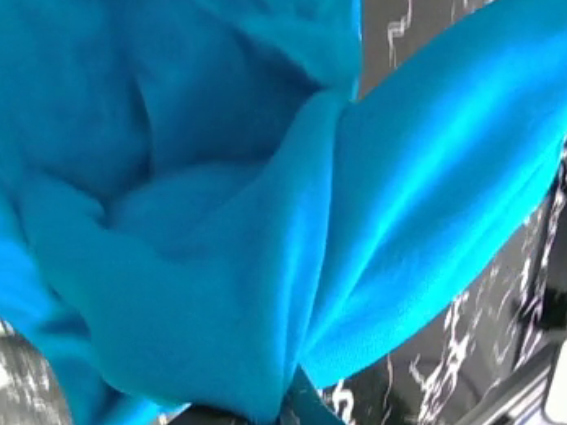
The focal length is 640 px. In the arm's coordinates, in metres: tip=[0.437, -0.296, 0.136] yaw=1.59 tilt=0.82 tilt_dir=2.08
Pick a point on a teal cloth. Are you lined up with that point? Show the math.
Teal cloth: pixel (87, 80)
Going straight down, the gripper lands at: (39, 203)
Offset right in the image ≈ 0.021 m
Offset up in the image ≈ 0.041 m
Image right, in the arm's axes = (cos(yaw), sin(yaw)) = (cos(1.59), sin(1.59)) = (-0.019, 1.000)
Image up, in the arm's axes = (-sin(yaw), cos(yaw)) = (-1.000, -0.019)
Move = offset right · image right + offset up · image up = 0.021 · (-0.019, 1.000) + 0.041 · (-1.000, -0.019) = (-0.041, 0.020) m
Goal = tip + move = (0.437, -0.296) + (-0.041, 0.020) = (0.396, -0.276) m
Distance to move = √((-0.041)² + 0.020²) = 0.046 m
Lined up (within 0.02 m)? 0.046 ≥ 0.02, so no
